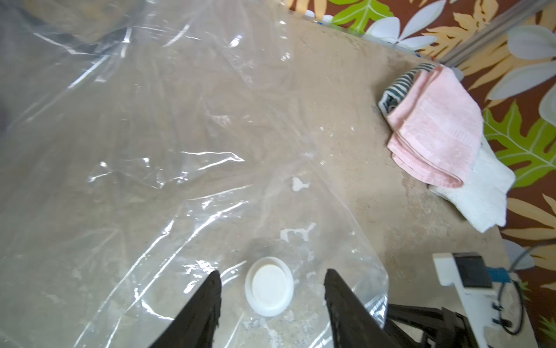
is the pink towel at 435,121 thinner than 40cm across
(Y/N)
Y
